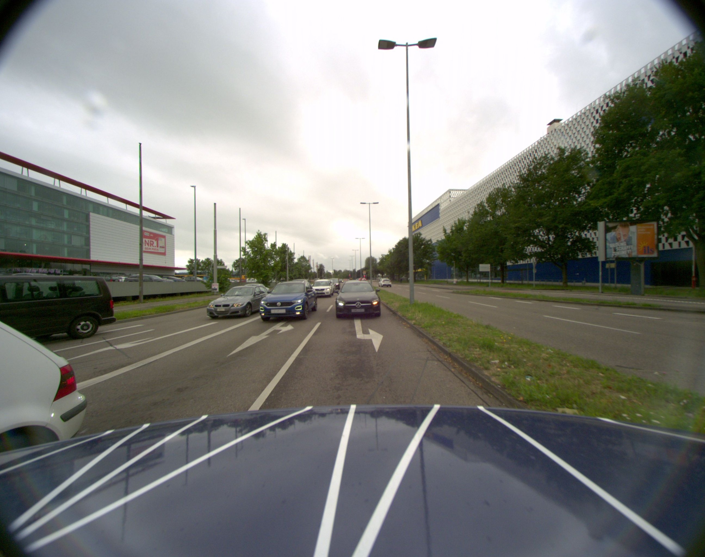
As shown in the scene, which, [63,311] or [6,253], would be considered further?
[6,253]

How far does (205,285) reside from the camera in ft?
96.2

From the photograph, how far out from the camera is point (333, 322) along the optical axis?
9.71 m

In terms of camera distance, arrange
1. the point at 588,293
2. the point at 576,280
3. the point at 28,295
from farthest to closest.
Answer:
the point at 576,280, the point at 588,293, the point at 28,295

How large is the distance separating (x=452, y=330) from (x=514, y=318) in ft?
14.6

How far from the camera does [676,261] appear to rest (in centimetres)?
3372

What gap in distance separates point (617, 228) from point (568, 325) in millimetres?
15970

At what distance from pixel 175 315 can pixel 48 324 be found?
6984mm

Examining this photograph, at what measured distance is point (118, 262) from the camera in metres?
73.0

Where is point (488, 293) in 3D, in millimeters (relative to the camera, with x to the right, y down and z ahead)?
(11423, 1063, 21060)

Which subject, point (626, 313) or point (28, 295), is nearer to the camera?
point (28, 295)

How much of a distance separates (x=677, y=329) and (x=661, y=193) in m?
18.7

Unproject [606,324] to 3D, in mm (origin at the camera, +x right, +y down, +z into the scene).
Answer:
(8274, 1430, 8109)

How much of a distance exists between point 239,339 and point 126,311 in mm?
11722

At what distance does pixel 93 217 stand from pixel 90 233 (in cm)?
475

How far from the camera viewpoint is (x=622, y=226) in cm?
1748

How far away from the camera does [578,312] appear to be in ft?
37.3

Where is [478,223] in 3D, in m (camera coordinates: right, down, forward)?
(21.16, -9.87, 42.17)

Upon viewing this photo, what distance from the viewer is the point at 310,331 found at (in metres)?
8.00

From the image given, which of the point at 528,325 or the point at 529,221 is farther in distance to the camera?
the point at 529,221

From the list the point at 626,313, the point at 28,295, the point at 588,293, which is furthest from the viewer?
the point at 588,293

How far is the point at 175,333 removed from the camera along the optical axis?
336 inches

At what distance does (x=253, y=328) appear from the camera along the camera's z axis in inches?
357
